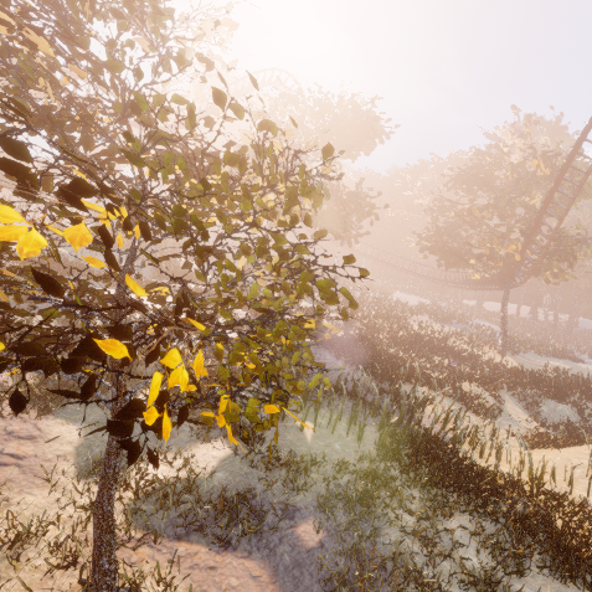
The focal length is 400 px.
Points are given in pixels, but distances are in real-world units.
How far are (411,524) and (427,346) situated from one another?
23.4m

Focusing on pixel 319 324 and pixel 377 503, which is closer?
pixel 319 324

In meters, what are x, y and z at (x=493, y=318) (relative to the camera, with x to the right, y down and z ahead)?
(29.73, 3.19, 57.35)

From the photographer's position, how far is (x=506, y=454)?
45.8 feet

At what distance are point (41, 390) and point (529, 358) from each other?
4099 cm

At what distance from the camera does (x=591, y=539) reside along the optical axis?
29.7ft

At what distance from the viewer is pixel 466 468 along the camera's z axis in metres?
10.6

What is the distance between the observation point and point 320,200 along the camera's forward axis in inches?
166

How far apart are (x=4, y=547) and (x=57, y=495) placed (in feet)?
3.60

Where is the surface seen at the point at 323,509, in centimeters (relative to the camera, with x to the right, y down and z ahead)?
(56, 400, 780)

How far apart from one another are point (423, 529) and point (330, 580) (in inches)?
80.0

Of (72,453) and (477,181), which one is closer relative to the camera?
(72,453)

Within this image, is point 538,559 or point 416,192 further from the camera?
point 416,192

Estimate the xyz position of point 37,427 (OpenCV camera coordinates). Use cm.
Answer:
(-511, 258, 870)

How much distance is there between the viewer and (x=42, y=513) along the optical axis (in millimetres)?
6851

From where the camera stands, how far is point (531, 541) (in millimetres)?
8929

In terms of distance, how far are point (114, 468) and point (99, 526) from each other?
0.75 metres

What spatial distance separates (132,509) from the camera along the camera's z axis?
708cm

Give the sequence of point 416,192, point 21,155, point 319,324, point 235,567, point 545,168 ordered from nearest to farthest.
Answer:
point 21,155, point 319,324, point 235,567, point 545,168, point 416,192

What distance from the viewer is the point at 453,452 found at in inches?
478

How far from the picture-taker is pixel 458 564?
24.0 ft

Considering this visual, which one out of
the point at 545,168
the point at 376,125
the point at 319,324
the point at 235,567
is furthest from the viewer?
the point at 545,168

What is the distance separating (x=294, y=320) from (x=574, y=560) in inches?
312
